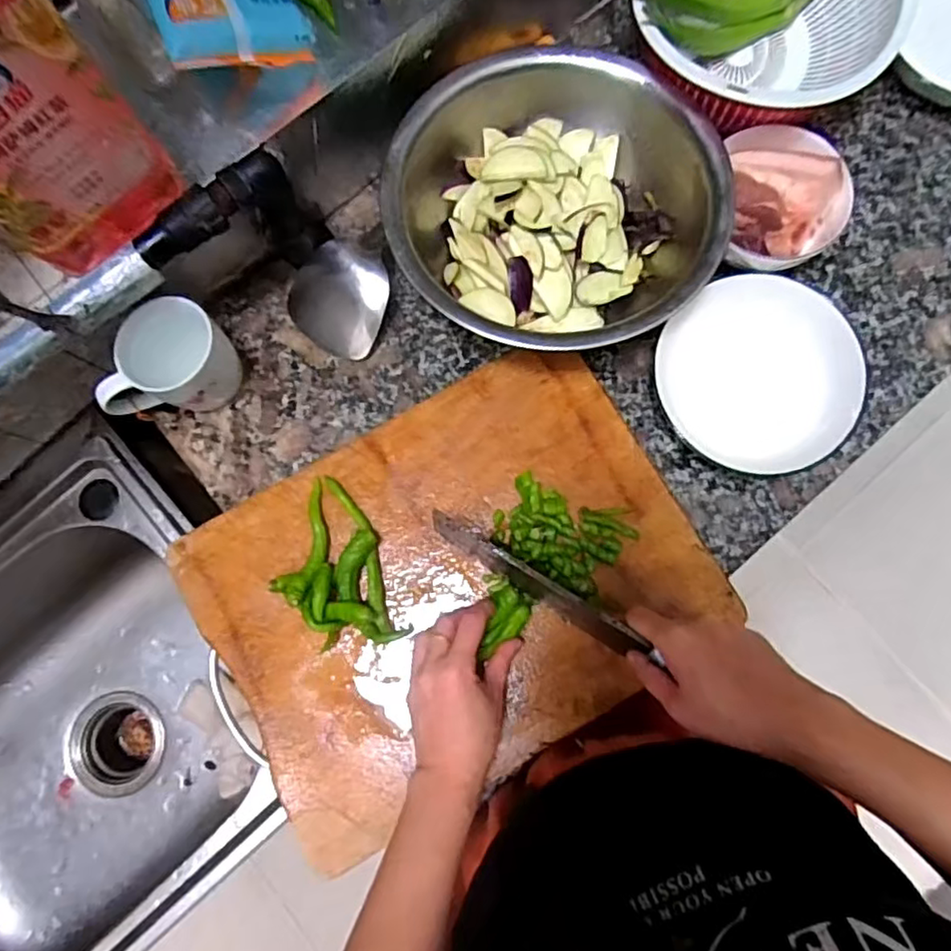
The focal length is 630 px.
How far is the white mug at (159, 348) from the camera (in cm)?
53.2
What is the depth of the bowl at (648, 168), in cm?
55.1
